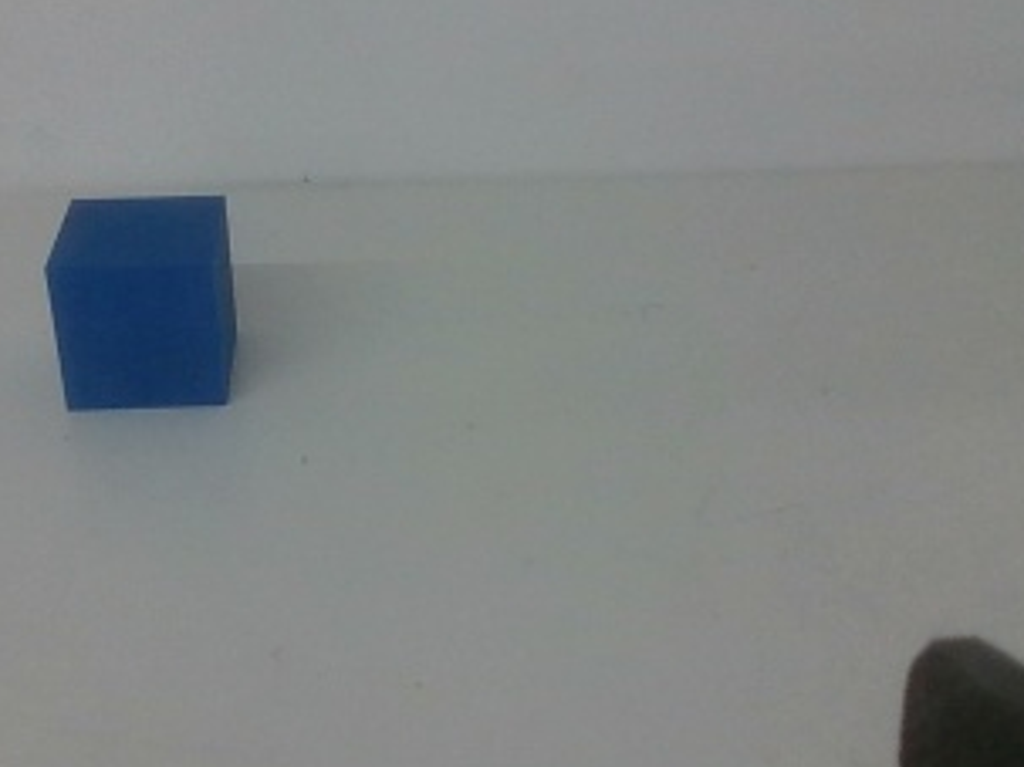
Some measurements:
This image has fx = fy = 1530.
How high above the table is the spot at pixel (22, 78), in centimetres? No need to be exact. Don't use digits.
five centimetres
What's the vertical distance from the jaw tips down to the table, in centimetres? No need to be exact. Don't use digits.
seventeen centimetres
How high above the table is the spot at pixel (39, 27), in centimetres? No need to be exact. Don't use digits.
seven centimetres
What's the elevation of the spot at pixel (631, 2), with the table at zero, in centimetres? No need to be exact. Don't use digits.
seven centimetres
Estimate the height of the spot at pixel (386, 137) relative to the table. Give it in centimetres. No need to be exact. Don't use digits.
two centimetres
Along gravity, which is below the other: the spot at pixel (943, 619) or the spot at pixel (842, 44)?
the spot at pixel (943, 619)
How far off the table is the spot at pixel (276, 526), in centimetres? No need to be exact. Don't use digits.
zero centimetres
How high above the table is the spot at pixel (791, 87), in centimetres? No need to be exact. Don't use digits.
four centimetres
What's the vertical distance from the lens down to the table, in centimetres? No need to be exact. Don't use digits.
twenty-five centimetres
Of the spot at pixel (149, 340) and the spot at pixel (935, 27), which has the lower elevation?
the spot at pixel (149, 340)
